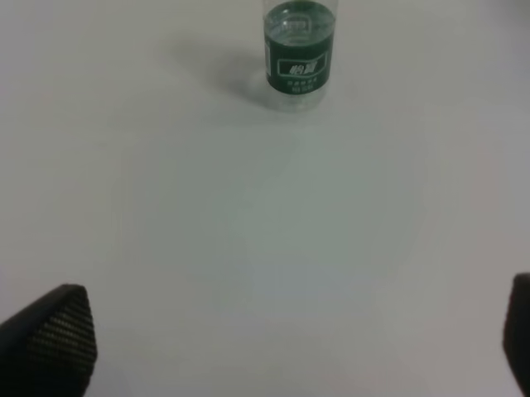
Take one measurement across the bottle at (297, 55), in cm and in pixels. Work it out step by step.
Actual size ≈ 5.6 cm
Edge pixels: (266, 55), (331, 55)
Size in pixels = 331 − 266 = 65 px
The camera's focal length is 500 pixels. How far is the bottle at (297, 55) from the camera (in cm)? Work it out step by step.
Depth = focal length × actual size / size in pixels = 500 × 5.6 / 65 = 43.1 cm
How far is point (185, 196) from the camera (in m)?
0.410
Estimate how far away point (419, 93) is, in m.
0.484
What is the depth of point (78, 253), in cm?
37.5
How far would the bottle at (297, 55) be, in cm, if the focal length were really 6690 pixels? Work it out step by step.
Depth = focal length × actual size / size in pixels = 6690 × 5.6 / 65 = 576.4 cm
